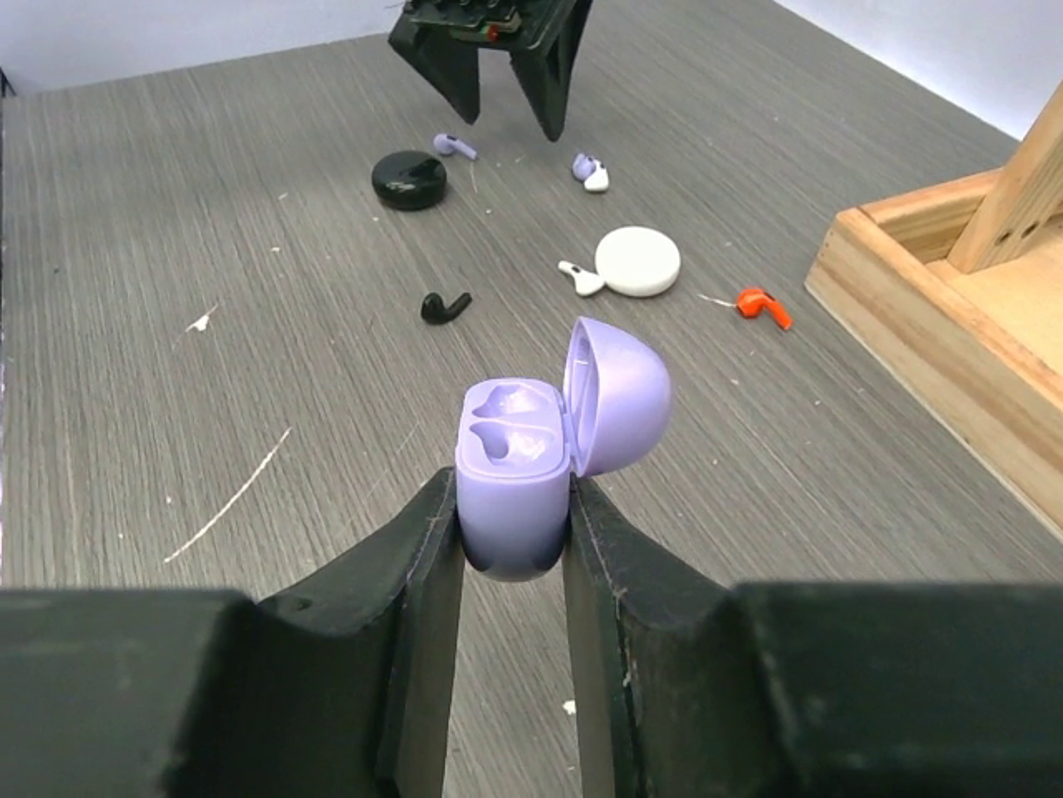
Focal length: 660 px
Operator: Looking at the round white disc at (636,258), how wide is it? No need to be exact.
Robot: 5cm
Operator: closest to cam between the round white disc at (636,258) and the lilac charging case at (525,433)?
Robot: the lilac charging case
Operator: What distance is the lilac earbud at (444,142) from the camera at? No need to be exact.
Robot: 46cm
Operator: Give me the depth of the black earbud at (434,311). No need to be exact.
Robot: 35cm
